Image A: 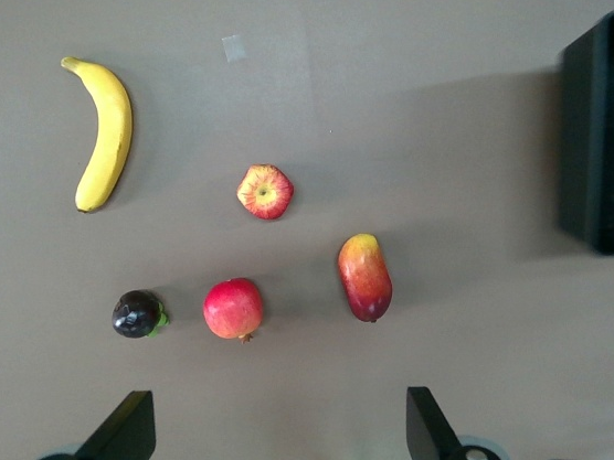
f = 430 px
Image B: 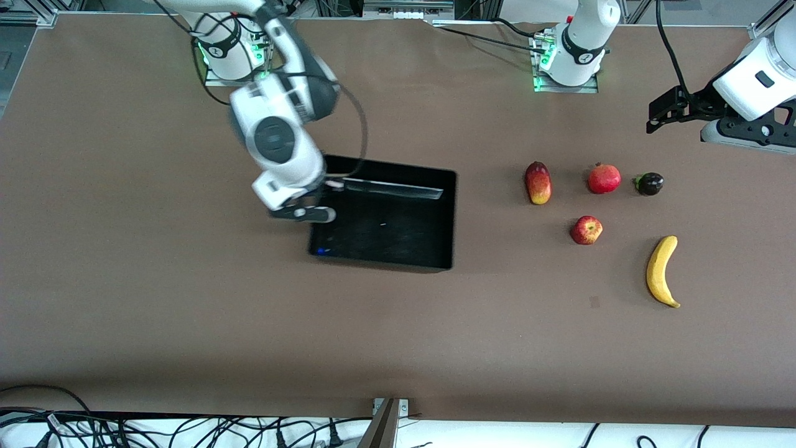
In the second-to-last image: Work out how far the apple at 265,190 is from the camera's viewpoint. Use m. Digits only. 0.520
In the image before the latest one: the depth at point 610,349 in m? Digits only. 0.650
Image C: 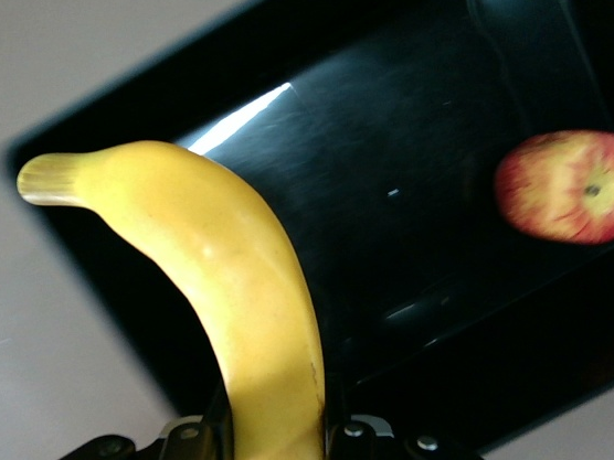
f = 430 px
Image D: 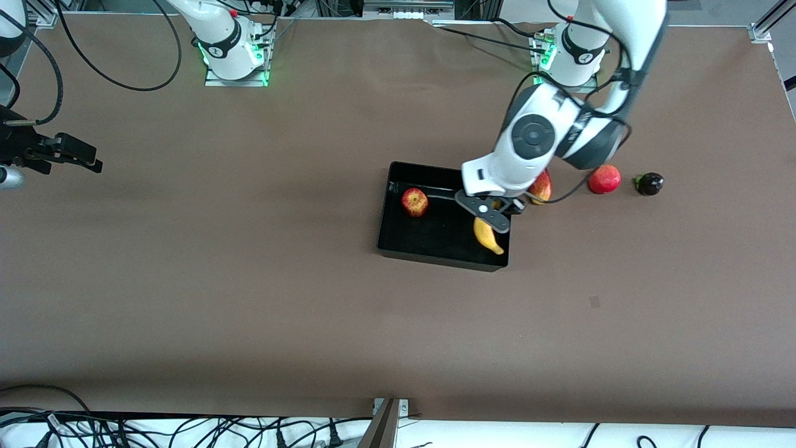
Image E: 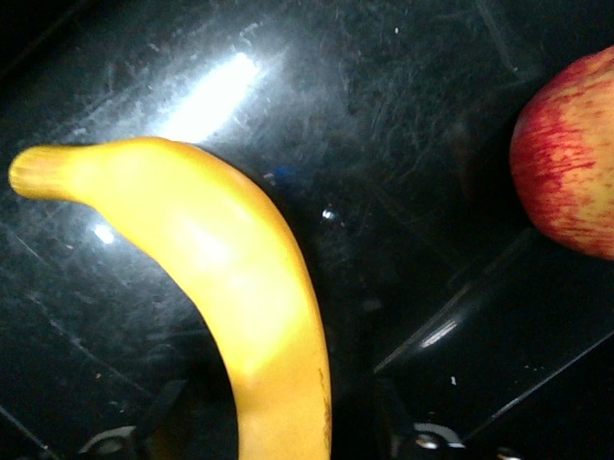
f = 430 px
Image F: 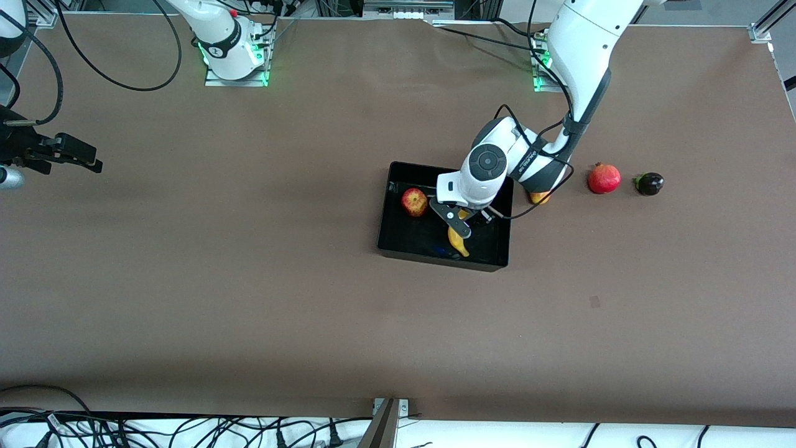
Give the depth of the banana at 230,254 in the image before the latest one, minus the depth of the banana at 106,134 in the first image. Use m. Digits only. -0.406
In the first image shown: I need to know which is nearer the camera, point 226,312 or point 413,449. point 413,449
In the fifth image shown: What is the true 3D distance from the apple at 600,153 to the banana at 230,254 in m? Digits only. 0.101
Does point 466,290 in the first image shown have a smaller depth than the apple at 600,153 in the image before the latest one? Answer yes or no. No
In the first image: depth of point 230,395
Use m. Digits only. 0.640
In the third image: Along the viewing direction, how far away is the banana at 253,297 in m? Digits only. 0.134
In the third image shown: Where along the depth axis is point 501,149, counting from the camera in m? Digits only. 0.286
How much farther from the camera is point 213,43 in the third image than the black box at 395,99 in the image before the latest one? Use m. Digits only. 0.034
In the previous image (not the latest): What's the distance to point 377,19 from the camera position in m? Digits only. 0.147
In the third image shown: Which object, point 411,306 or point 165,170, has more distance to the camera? point 411,306
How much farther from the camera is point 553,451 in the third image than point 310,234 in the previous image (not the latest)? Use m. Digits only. 0.172
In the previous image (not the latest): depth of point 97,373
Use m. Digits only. 0.166
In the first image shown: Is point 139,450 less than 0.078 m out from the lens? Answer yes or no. No
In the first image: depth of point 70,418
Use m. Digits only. 0.637
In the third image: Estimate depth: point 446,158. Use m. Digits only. 0.285
